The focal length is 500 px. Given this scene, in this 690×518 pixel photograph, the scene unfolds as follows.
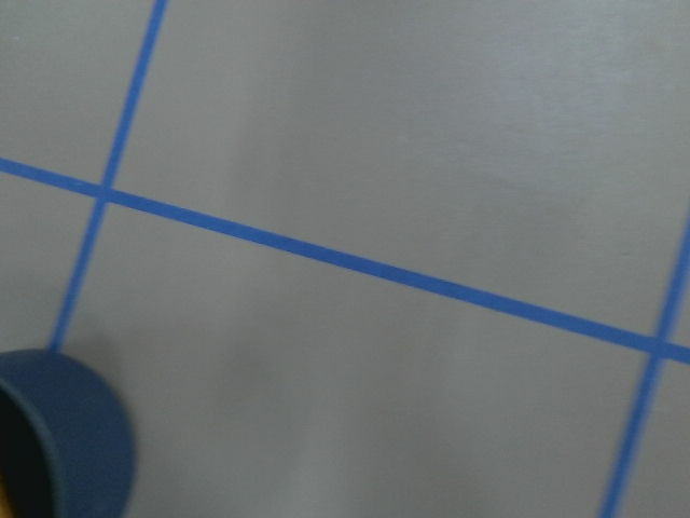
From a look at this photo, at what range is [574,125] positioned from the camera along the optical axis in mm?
325

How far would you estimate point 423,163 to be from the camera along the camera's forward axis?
1.104 feet

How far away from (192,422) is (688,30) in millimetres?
421

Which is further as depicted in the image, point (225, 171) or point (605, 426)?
point (225, 171)

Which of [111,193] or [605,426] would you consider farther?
[111,193]

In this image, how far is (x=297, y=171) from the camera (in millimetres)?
348

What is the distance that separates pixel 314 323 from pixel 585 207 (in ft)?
0.636

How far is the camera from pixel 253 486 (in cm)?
33.8

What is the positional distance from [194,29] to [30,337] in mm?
257

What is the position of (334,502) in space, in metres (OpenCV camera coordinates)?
(-0.007, 0.163, 0.330)

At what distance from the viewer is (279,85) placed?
353 mm

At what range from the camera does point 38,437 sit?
0.354 m

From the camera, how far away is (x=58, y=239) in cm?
36.8

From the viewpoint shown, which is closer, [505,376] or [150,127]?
[505,376]

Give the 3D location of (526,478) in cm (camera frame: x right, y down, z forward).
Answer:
(11.5, 14.1, 31.5)

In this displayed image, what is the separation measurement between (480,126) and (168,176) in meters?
0.222

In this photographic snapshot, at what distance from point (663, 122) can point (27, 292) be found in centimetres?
45.8

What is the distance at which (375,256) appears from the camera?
0.337 meters

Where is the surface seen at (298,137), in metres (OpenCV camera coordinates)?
(-0.033, -0.084, 0.349)

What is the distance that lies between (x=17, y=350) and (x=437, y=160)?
12.41 inches

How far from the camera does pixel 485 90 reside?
33.4cm
